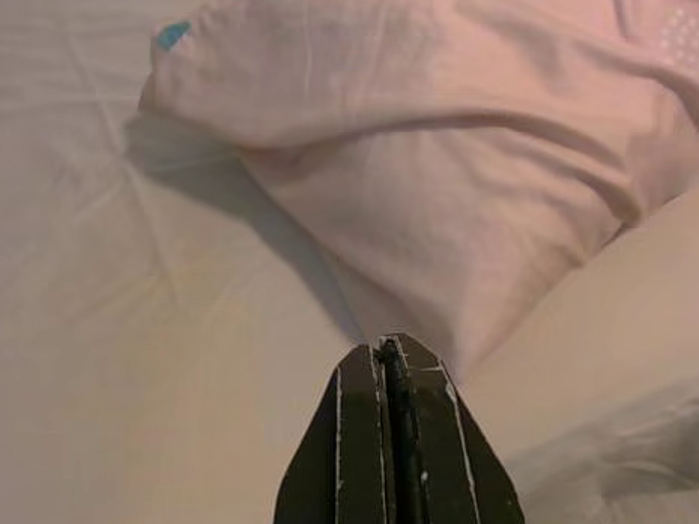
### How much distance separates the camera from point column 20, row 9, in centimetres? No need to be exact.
77 cm

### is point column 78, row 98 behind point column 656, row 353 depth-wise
Yes

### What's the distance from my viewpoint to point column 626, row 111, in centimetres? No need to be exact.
39 cm

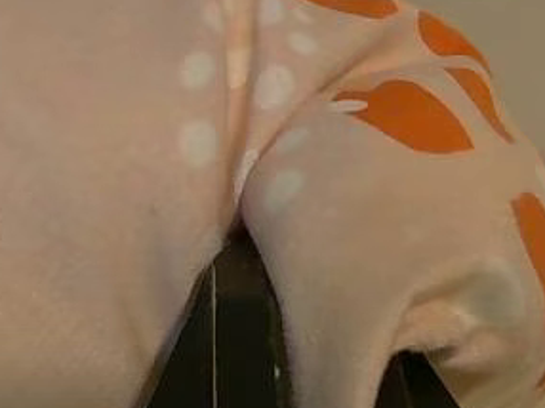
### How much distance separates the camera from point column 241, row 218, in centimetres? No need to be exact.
10 cm

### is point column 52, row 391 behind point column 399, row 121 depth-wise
No

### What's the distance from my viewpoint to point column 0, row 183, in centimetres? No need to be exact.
9 cm

